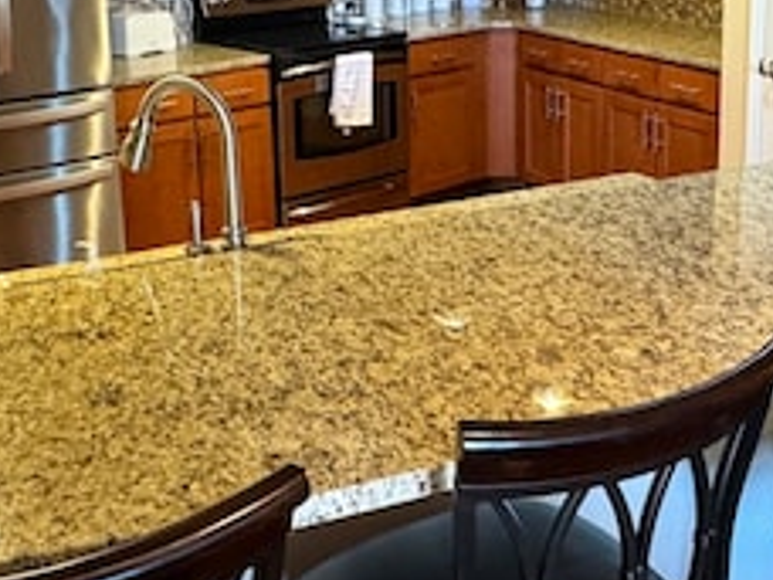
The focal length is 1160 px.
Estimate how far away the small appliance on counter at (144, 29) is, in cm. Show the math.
Opposite edges: (110, 33), (178, 33)
True span ≈ 27.8 cm
Apparent span = 178 - 110 = 68 px
Depth = focal length × true span / apparent span = 1160 × 27.8 / 68 = 474.2 cm
